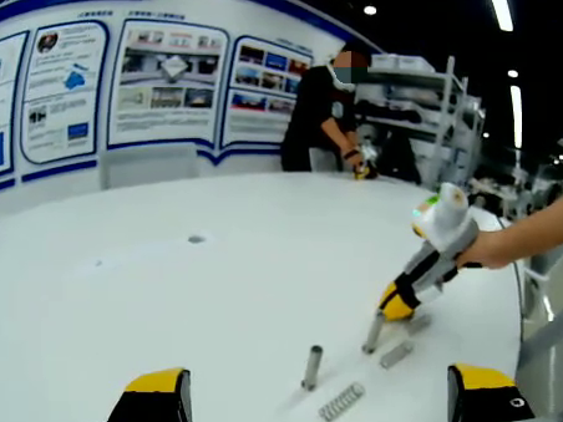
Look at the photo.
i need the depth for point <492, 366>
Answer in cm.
22.7 cm
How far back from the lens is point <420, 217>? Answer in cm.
28.5 cm
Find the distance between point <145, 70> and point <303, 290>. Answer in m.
2.099 m
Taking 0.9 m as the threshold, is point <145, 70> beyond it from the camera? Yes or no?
Yes
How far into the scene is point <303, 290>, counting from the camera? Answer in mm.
398 mm
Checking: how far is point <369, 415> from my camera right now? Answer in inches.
7.5 in
